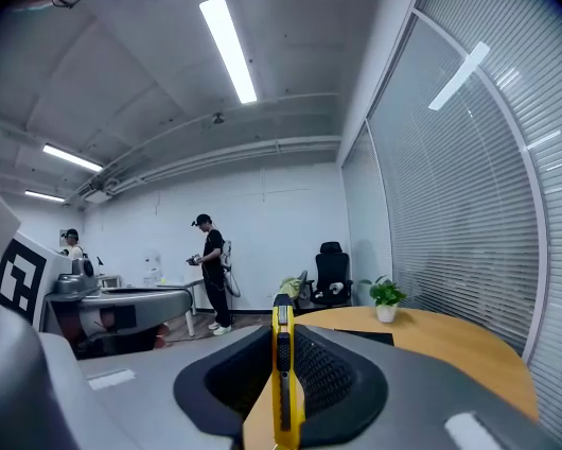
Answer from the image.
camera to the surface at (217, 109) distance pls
2.62 m

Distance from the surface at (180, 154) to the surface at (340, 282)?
4.03 m

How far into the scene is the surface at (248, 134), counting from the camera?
2.85 m

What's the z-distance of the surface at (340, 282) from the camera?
2.20 m

